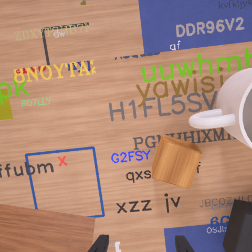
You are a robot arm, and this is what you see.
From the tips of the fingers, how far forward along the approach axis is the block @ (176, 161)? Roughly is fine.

approximately 5 in

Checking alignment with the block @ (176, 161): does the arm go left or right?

right

